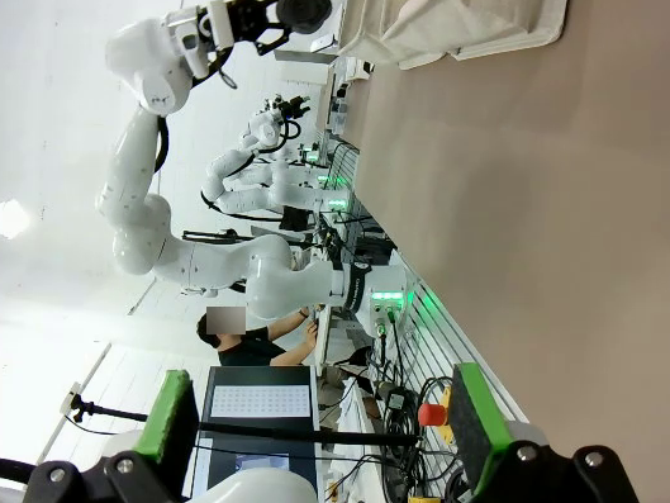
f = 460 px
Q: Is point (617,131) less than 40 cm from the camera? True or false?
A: True.
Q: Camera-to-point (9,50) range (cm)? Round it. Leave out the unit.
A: 350
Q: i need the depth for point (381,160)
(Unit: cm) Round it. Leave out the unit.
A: 101
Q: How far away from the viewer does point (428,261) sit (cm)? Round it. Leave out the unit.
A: 64
